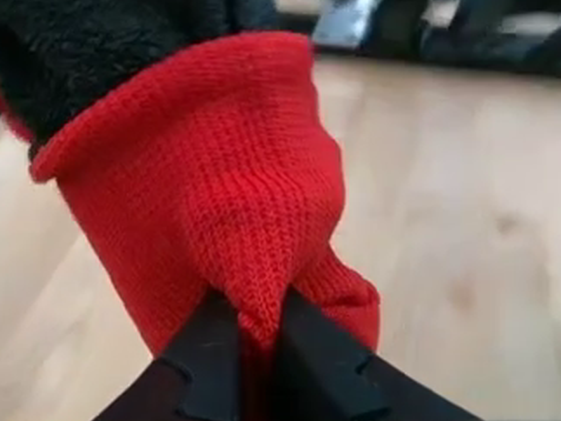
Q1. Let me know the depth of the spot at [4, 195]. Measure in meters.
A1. Maybe 0.44m.

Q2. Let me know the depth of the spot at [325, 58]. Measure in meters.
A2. Maybe 0.62m.

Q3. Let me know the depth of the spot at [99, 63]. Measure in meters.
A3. Maybe 0.10m.

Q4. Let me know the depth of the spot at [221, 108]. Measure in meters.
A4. Maybe 0.10m.

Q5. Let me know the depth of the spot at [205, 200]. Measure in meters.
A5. Maybe 0.09m.

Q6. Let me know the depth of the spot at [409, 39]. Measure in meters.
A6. Maybe 0.61m.

